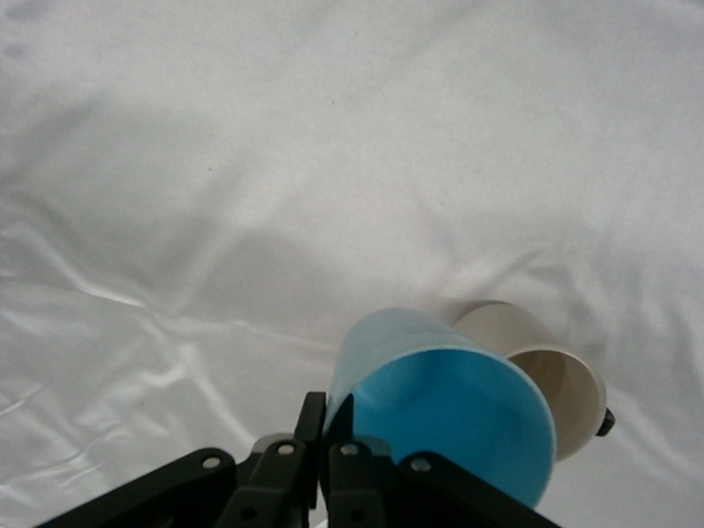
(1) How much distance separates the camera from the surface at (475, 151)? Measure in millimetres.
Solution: 311 mm
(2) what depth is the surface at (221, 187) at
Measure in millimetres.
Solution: 318 mm
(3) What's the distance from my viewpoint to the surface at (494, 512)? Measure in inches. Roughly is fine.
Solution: 4 in
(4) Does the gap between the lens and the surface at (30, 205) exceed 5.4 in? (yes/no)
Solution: Yes
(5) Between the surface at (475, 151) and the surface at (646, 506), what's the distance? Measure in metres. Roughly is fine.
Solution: 0.37 m
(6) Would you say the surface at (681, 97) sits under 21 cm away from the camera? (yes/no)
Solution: No
